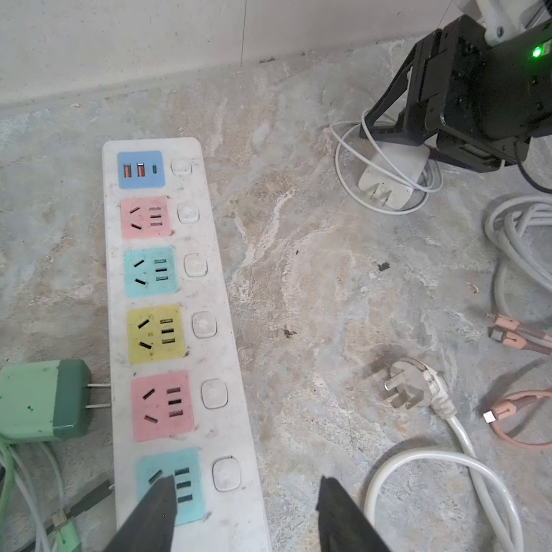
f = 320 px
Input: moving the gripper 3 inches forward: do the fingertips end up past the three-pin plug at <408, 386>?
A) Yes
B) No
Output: B
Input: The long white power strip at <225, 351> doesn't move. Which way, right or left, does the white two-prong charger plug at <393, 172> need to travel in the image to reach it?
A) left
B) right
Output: A
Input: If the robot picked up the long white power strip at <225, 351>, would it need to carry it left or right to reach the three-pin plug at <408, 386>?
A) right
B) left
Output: A
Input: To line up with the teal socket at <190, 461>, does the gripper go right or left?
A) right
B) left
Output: B
